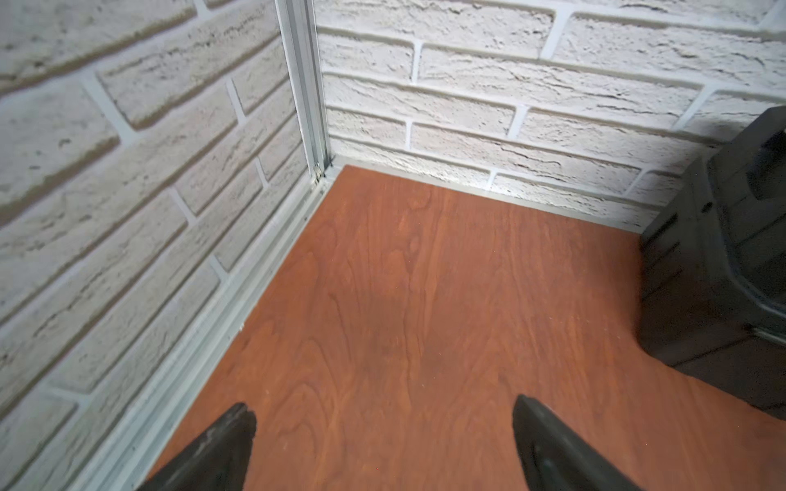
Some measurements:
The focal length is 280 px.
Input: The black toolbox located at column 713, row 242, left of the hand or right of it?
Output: Right.
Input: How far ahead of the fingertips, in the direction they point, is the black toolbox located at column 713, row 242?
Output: About 156 millimetres.
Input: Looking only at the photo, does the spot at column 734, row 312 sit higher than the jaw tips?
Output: Yes.
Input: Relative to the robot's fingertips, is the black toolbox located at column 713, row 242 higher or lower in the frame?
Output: Higher.
